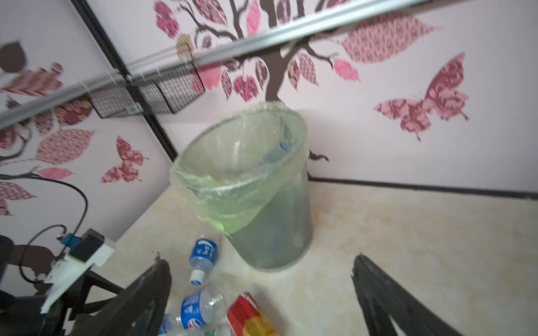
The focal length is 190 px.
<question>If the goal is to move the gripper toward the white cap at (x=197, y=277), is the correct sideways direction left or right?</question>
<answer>left</answer>
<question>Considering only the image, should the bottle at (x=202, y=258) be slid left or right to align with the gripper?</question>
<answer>right</answer>
